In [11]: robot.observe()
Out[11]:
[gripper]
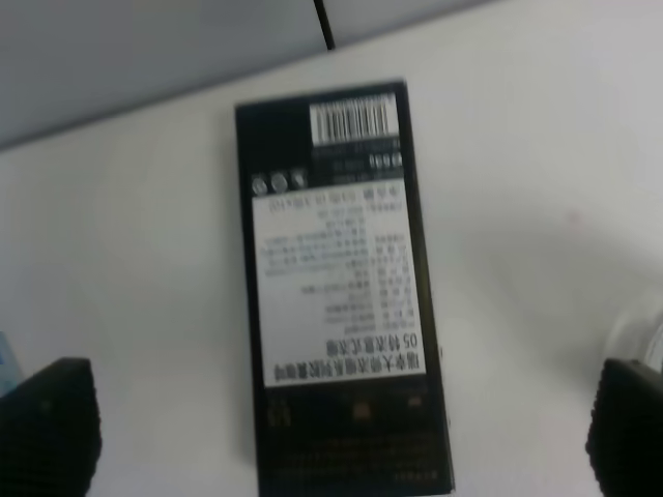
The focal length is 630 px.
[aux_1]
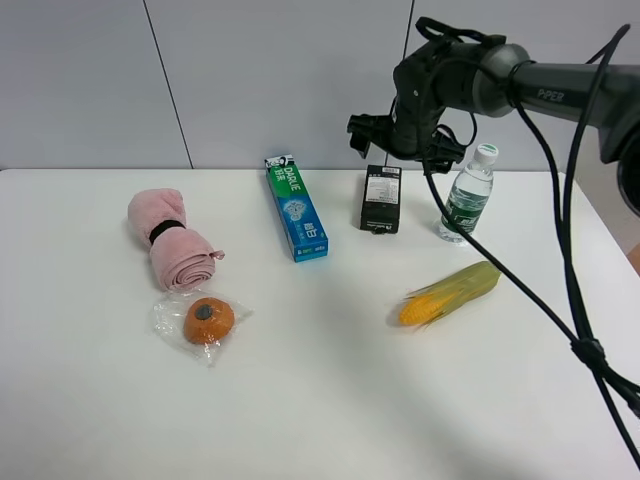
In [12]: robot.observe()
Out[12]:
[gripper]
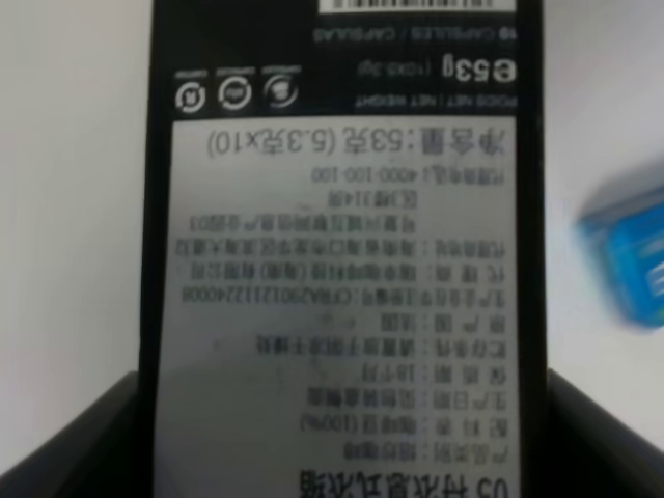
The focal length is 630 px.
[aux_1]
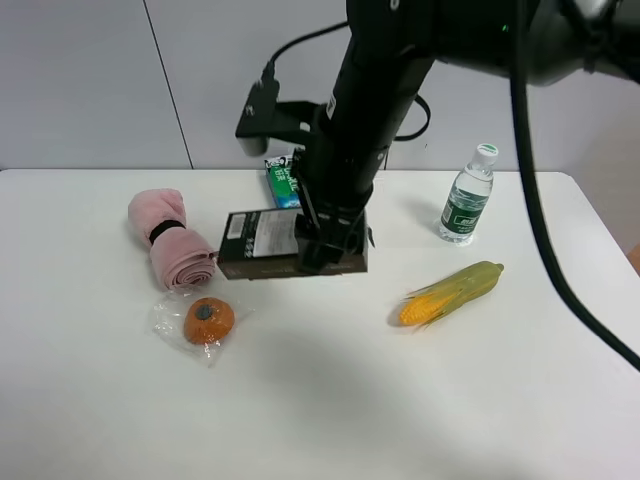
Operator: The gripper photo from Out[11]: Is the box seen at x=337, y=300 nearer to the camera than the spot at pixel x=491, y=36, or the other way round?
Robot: The box seen at x=337, y=300 is nearer the lens.
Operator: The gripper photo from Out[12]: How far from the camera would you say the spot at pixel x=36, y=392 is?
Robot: About 332mm.
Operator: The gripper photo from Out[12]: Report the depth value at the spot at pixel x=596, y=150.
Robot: I'd estimate 324mm.
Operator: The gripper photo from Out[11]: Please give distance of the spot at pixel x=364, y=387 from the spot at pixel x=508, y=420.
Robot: That's roughly 66mm.
